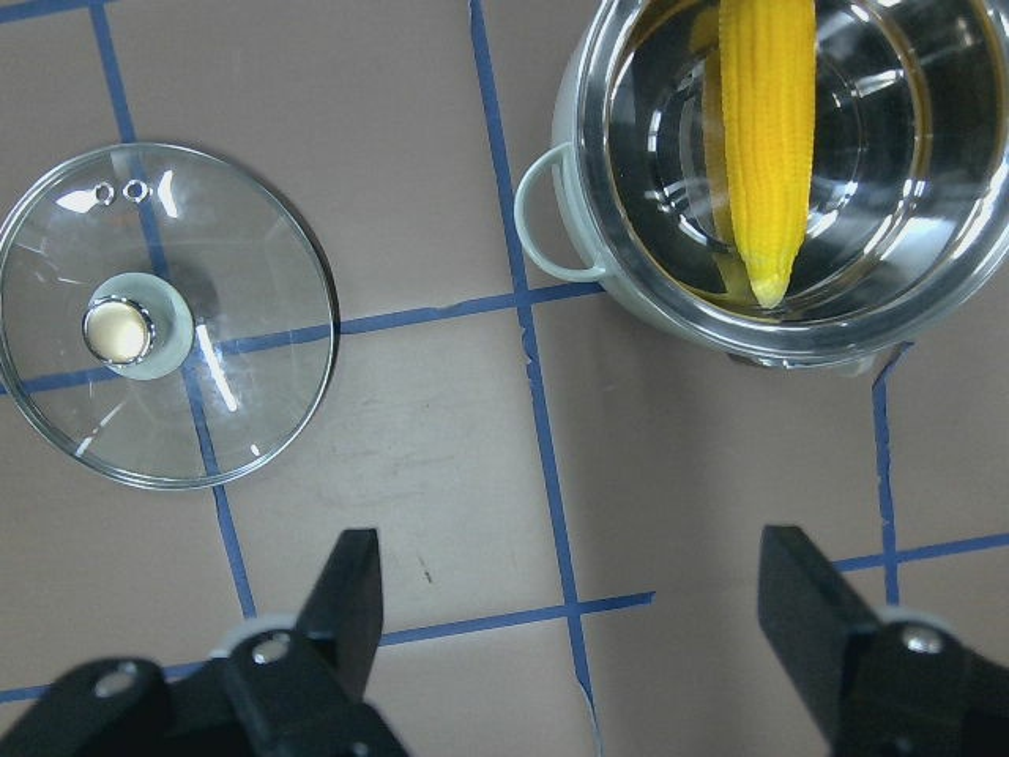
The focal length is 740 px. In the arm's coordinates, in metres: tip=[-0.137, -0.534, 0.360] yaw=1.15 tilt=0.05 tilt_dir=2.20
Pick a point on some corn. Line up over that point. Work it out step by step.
Corn: at (765, 35)
Going straight down, the gripper lands at: (533, 346)
Error right in the image ≈ 0.124 m
Error up in the image ≈ 0.177 m
Image right, in the arm's axes = (cos(yaw), sin(yaw)) = (cos(1.15), sin(1.15)) = (0.408, 0.913)
Image up, in the arm's axes = (-sin(yaw), cos(yaw)) = (-0.913, 0.408)
Move = error right × image right + error up × image up = 0.124 × (0.408, 0.913) + 0.177 × (-0.913, 0.408) = (-0.111, 0.185) m
Target = tip + move = (-0.137, -0.534) + (-0.111, 0.185) = (-0.248, -0.349) m
Length of the move = √((-0.111)² + 0.185²) = 0.216 m
Lined up already (within 0.02 m)? 0.216 ≥ 0.02, so no
